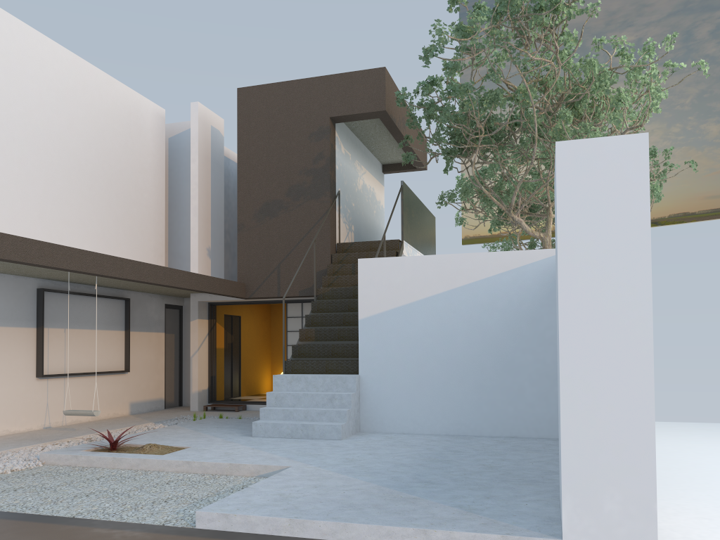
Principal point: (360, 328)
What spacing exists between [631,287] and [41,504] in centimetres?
448

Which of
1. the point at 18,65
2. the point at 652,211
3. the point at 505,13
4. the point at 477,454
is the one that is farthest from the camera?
the point at 652,211

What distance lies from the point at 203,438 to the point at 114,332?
3960 millimetres

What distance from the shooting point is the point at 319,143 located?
1059cm

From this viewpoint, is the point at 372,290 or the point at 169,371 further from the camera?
the point at 169,371

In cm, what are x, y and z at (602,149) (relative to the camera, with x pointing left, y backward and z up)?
(-135, -346, 100)

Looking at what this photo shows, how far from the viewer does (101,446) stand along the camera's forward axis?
6.84 metres

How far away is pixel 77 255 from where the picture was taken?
23.1ft

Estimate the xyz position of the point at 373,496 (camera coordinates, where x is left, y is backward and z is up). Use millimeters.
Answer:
(-95, -4525, -1220)

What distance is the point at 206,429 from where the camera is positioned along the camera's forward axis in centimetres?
839

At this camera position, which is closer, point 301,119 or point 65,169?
point 65,169

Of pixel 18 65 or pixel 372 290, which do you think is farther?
pixel 18 65

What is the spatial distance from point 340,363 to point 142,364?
4.72 metres

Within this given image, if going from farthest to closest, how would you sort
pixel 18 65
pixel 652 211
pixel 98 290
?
pixel 652 211 → pixel 98 290 → pixel 18 65

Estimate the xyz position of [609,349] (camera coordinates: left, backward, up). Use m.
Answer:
(-1.38, -3.42, -0.12)

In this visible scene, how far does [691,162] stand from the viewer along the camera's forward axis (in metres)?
14.5

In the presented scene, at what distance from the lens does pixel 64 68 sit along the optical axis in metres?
9.55

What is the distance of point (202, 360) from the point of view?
459 inches

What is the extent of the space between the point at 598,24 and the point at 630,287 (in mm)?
20334

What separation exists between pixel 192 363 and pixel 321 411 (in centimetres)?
478

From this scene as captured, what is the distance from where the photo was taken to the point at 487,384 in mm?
7561

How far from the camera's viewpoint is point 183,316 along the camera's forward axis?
12568 mm

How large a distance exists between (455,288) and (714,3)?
651 inches
